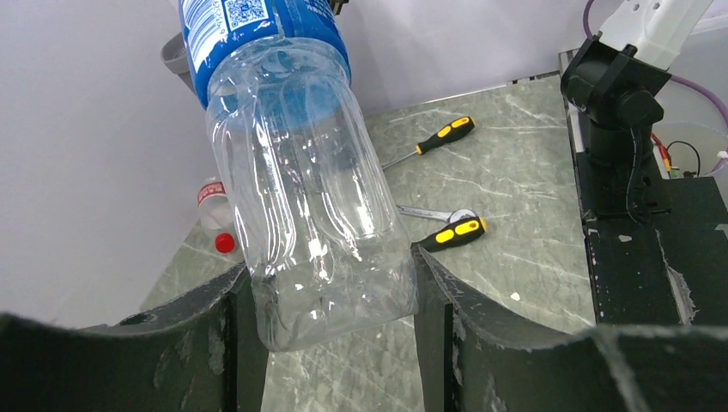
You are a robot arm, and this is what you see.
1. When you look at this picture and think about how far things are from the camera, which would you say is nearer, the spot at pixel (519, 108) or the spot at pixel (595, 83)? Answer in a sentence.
Between the spot at pixel (519, 108) and the spot at pixel (595, 83), the one that comes first in depth is the spot at pixel (595, 83).
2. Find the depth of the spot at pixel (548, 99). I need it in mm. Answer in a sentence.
The camera sees the spot at pixel (548, 99) at a depth of 598 mm.
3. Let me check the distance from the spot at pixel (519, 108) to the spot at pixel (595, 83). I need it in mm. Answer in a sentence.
The distance separating the spot at pixel (519, 108) and the spot at pixel (595, 83) is roughly 243 mm.
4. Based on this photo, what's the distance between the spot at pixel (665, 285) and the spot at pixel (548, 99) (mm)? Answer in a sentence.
Measured in 3D, the distance from the spot at pixel (665, 285) to the spot at pixel (548, 99) is 355 mm.
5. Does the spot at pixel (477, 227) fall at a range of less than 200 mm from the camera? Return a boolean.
false
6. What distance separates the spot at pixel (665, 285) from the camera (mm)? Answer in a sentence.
The estimated depth of the spot at pixel (665, 285) from the camera is 346 mm.
